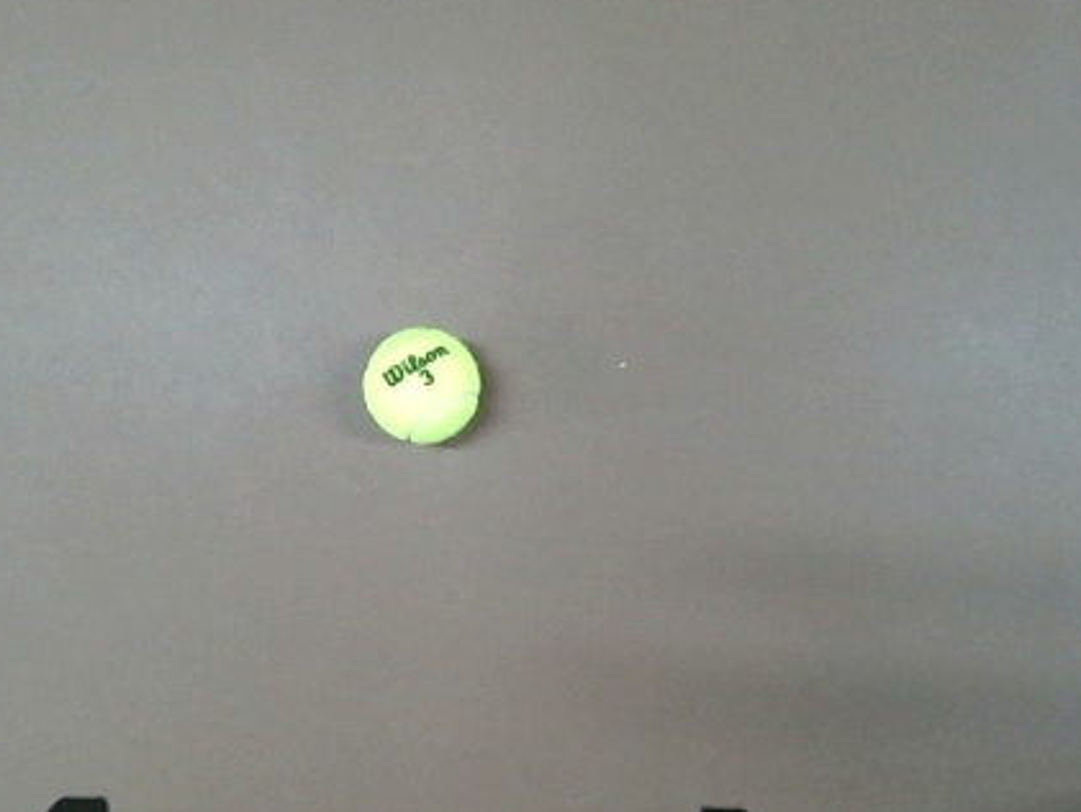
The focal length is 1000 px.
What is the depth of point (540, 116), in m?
0.611
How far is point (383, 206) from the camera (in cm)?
62.1
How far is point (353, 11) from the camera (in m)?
0.614
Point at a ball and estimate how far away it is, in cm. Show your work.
Position in the image: (422, 379)
Edges: (363, 385), (481, 385)
Size in the image = 481 − 363 = 118 px
Actual size ≈ 6.8 cm
Distance = focal length × actual size / size in the image = 1000 × 6.8 / 118 = 57.6 cm
